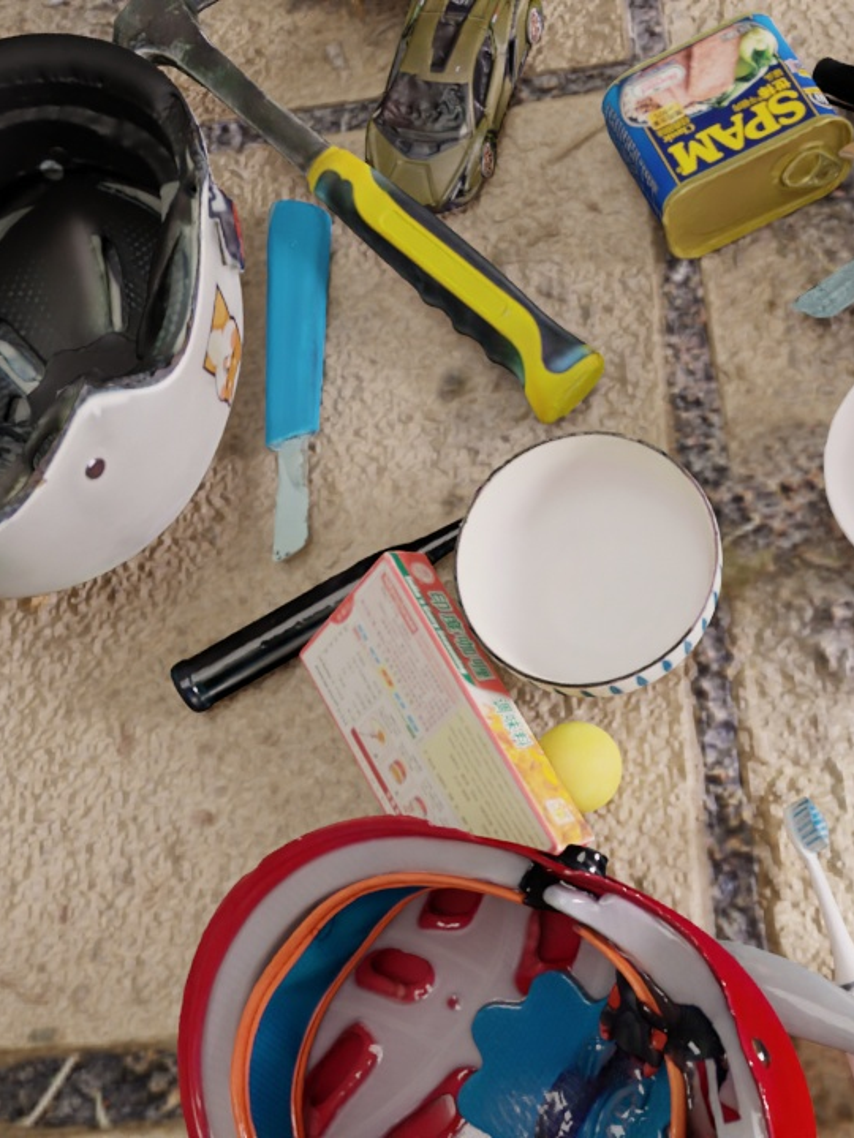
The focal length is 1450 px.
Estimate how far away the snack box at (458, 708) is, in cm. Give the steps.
Opposite edges: (382, 555), (560, 851)
True size ≈ 15.1 cm
Apparent size = sqrt((560 - 382)^2 + (851 - 555)^2) = 345 px
Depth = focal length * true size / apparent size = 1450 * 15.1 / 345 = 63.5 cm
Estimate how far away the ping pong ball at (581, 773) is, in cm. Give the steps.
Opposite edges: (558, 724), (610, 802)
True size ≈ 4.1 cm
Apparent size = sqrt((610 - 558)^2 + (802 - 724)^2) = 94 px
Depth = focal length * true size / apparent size = 1450 * 4.1 / 94 = 63.2 cm
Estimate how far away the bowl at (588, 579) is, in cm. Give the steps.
Opposite edges: (455, 564), (722, 564)
True size ≈ 11.9 cm
Apparent size = 722 - 455 = 267 px
Depth = focal length * true size / apparent size = 1450 * 11.9 / 267 = 64.6 cm
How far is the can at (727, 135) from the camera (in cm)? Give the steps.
Opposite edges: (633, 178), (817, 86)
True size ≈ 10.2 cm
Apparent size = sqrt((817 - 633)^2 + (178 - 86)^2) = 206 px
Depth = focal length * true size / apparent size = 1450 * 10.2 / 206 = 71.8 cm
